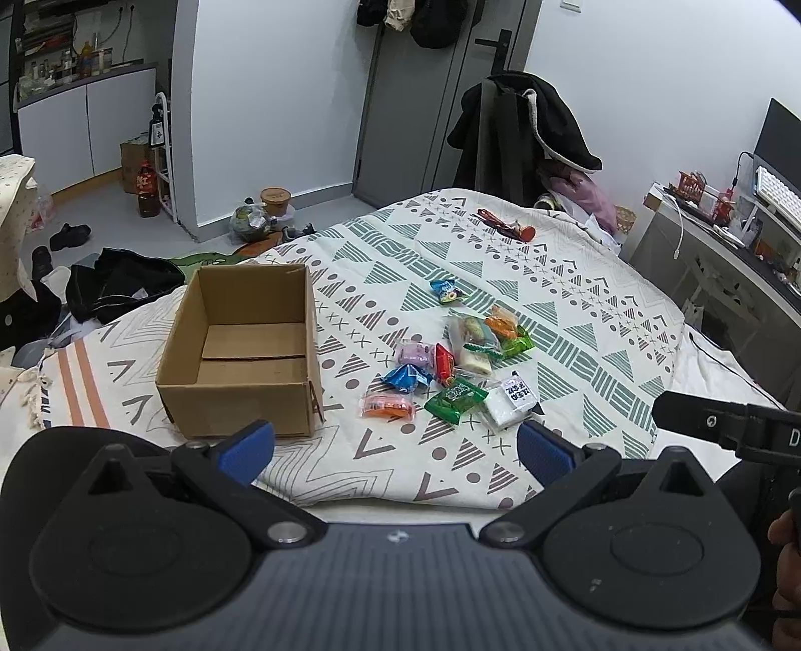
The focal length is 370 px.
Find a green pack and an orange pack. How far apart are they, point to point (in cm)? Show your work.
Green pack: pixel (454, 399), depth ~ 40.4 cm
Orange pack: pixel (388, 406), depth ~ 40.8 cm
Gap in the image plane ~ 7.4 cm
Depth gap = 40.8 - 40.4 = 0.4 cm
Total distance = sqrt(gap in the image plane**2 + depth gap**2) = sqrt(7.4**2 + 0.4**2) = 7.4 cm
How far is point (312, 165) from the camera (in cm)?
164.3
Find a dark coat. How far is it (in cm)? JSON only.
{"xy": [520, 134], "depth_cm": 88.7}
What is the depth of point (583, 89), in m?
0.99
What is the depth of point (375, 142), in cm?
171.3
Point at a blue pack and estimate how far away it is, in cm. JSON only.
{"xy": [405, 377], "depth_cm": 43.6}
